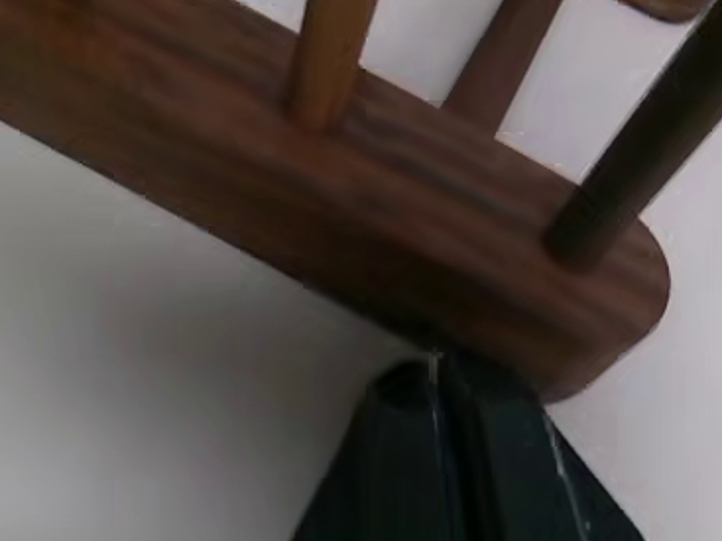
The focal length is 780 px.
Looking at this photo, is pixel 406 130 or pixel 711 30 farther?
pixel 406 130

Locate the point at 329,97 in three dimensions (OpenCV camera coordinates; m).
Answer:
(-0.004, -0.019, 0.089)

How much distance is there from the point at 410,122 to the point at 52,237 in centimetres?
4.9

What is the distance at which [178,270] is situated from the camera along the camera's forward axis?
0.338 feet

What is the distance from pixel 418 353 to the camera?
0.104 m

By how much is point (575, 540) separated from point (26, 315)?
0.070 meters

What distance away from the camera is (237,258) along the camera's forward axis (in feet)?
0.347

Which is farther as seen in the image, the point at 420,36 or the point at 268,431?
the point at 420,36

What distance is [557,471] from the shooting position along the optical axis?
6.7 centimetres

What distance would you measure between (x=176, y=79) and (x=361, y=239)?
0.096 feet

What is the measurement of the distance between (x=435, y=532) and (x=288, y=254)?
50 mm

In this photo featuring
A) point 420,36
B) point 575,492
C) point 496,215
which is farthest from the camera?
point 420,36

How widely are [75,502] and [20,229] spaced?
0.037 meters

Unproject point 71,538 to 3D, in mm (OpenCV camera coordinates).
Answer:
(-32, 30, 84)

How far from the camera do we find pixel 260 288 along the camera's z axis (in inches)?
4.10

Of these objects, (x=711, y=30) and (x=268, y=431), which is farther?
(x=268, y=431)

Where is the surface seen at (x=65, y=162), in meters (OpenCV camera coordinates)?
(-0.041, -0.015, 0.108)

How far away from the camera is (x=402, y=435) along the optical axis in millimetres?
71

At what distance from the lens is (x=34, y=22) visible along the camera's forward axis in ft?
0.308

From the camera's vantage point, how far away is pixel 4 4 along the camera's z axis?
0.309 feet

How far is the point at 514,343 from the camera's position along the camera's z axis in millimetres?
93

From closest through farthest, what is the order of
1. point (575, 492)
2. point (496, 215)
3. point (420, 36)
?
point (575, 492) → point (496, 215) → point (420, 36)

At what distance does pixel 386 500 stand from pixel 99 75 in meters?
0.061
